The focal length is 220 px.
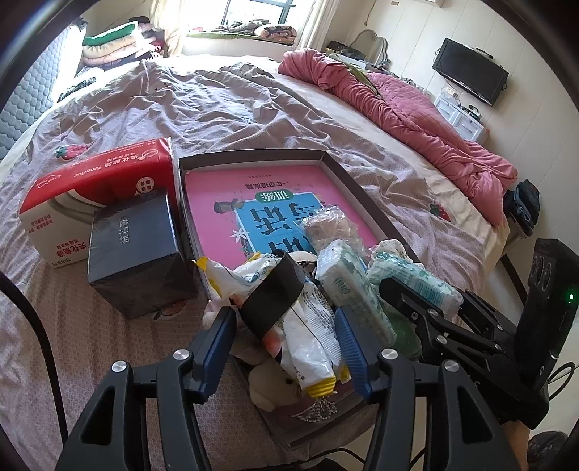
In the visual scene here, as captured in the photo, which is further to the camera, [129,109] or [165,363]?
[129,109]

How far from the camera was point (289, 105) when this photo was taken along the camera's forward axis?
485 millimetres

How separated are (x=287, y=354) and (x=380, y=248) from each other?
146 millimetres

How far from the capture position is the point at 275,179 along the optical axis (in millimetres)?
289

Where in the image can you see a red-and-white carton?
(97, 188)

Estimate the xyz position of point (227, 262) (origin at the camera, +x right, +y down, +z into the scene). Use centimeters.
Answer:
(-5.5, 0.9, 20.0)

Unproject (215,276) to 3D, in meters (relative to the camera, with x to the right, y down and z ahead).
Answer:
(-0.036, 0.011, 0.108)

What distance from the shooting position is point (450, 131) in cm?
63.4

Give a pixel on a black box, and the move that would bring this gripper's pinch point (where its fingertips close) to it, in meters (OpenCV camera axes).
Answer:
(133,246), offset (-0.105, -0.039, -0.005)

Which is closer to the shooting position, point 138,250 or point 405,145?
point 138,250

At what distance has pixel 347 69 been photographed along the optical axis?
0.768 m

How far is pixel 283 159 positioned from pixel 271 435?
1.081 feet

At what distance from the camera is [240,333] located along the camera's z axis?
12.1 cm

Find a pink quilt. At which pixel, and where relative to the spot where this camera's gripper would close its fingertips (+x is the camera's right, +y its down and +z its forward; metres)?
[398, 105], offset (0.453, -0.638, 0.546)

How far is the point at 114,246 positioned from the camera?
12.2 centimetres

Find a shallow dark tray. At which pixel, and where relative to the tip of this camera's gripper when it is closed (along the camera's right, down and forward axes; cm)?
(253, 156), offset (-4.6, -16.6, 14.9)

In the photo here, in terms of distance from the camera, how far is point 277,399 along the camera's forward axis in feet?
0.364

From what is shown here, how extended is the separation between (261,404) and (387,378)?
0.265ft

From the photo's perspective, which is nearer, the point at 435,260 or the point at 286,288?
the point at 286,288

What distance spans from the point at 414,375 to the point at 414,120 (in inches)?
34.28

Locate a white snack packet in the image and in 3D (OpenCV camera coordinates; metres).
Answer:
[308, 337], at (0.010, 0.040, 0.102)

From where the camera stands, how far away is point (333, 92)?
0.801 metres

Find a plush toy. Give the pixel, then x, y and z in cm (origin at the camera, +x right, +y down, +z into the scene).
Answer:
[267,384], at (-1.1, 7.6, 11.4)
